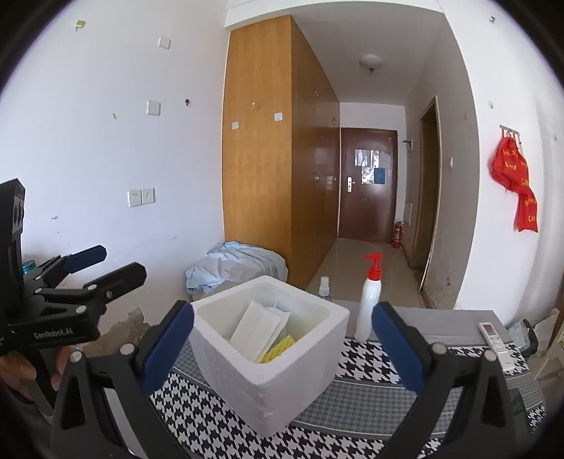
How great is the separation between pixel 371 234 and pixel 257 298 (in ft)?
12.371

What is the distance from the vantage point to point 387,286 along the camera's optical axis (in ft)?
7.106

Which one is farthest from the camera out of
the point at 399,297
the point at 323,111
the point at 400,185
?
the point at 400,185

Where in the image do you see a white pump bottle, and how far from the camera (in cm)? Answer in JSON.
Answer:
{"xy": [368, 303], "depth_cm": 39.8}

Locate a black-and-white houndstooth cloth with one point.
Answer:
[219, 424]

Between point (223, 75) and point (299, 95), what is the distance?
675 millimetres

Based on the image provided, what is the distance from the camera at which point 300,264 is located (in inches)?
75.12

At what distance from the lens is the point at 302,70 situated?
4.631 feet

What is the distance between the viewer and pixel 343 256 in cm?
305.6

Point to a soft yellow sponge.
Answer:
[278,349]

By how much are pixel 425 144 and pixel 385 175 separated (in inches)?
51.79

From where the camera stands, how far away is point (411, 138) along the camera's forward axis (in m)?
2.681

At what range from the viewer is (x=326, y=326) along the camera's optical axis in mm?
255

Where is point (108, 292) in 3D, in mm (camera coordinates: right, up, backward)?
(-117, -35, -107)

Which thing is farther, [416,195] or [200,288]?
[416,195]

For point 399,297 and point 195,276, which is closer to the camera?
point 195,276

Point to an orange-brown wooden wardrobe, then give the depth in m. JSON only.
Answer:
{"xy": [257, 141], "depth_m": 1.463}

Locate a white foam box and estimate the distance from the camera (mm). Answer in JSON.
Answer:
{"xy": [267, 374], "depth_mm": 181}

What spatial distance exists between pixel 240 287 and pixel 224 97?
171.6 centimetres

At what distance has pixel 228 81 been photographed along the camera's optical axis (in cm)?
139.7

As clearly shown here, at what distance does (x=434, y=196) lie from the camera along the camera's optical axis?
218.5cm

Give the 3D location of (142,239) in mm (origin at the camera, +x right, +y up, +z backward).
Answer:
(-796, 7, -1047)
